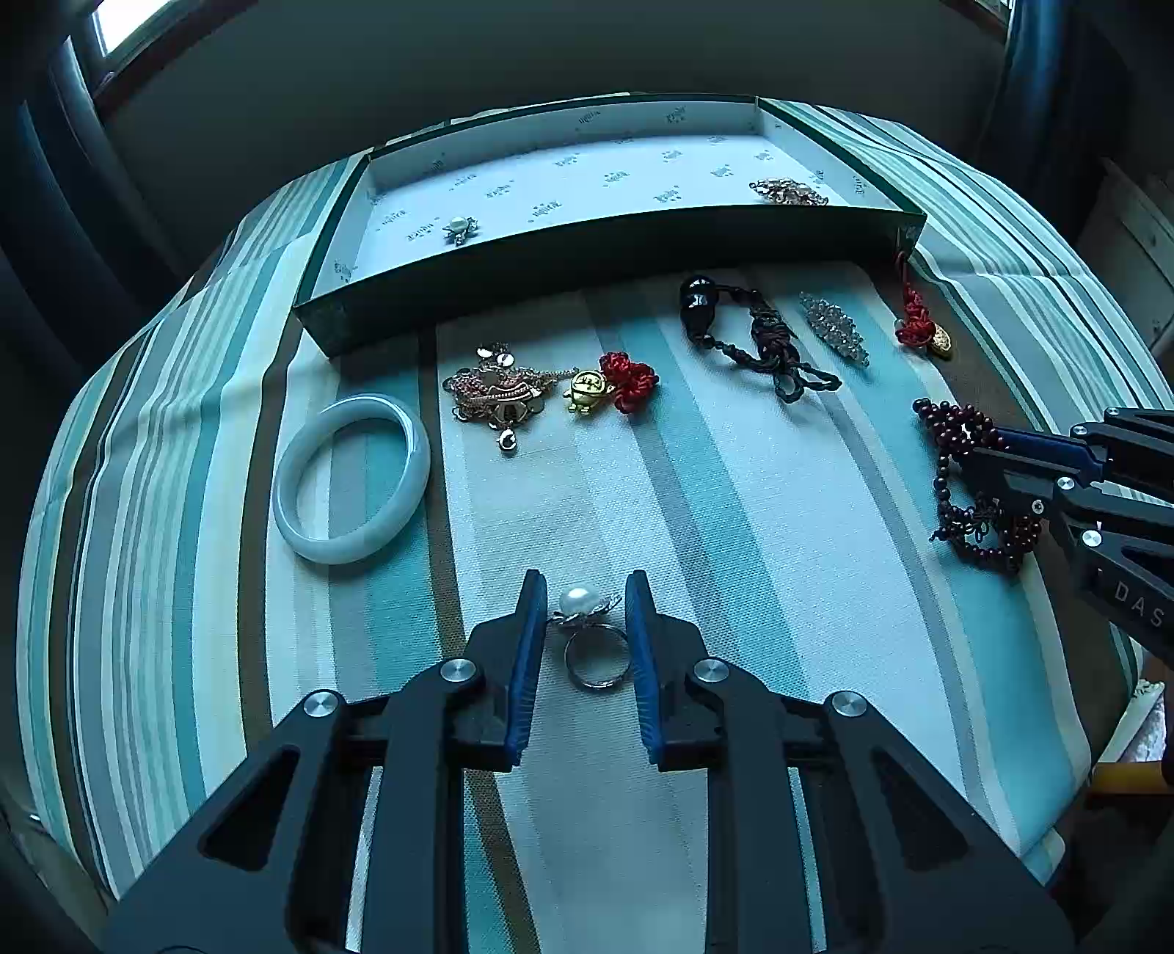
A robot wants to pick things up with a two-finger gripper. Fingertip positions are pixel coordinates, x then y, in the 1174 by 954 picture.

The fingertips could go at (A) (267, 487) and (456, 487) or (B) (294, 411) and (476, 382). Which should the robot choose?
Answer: A

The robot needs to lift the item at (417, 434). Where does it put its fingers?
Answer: [[278, 569], [427, 392]]

